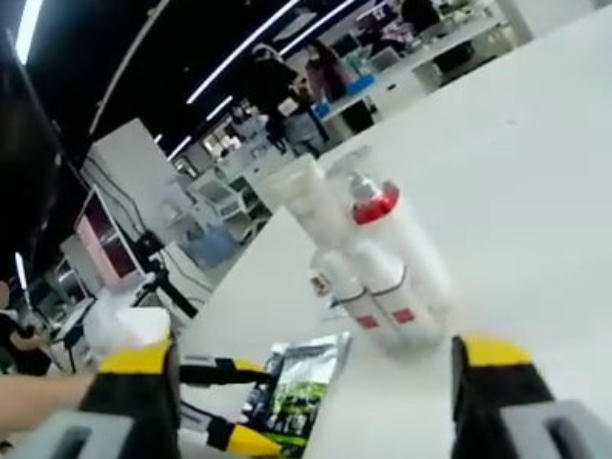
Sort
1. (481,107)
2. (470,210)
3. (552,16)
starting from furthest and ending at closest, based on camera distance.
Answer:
(552,16)
(481,107)
(470,210)

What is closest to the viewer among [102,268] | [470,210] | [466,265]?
[466,265]

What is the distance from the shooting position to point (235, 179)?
338.7cm

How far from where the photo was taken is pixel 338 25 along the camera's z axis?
462.9 cm

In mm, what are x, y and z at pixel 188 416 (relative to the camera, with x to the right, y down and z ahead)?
(-103, 168, 238)

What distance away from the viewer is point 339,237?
27.8cm

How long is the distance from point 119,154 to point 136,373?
4984 mm

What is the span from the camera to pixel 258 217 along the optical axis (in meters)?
3.588

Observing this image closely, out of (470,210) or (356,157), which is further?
(470,210)

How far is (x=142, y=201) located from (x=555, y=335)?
187.26 inches

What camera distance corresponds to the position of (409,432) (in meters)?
0.198

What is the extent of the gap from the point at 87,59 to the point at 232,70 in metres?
2.356

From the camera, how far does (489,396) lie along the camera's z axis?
6.9 cm

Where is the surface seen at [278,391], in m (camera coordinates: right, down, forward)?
(-0.032, 0.182, 0.328)

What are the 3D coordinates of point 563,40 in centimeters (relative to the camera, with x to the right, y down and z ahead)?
(70.4, -49.4, 55.3)

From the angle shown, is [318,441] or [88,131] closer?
[318,441]

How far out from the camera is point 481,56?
2.388 metres

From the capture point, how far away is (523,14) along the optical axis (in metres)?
1.590

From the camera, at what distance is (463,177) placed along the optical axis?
0.436 meters

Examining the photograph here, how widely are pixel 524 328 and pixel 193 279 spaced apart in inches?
86.11

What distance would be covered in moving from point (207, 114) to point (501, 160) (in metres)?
5.150

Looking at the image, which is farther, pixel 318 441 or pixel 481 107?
pixel 481 107

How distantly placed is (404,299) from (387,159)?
1.847 ft
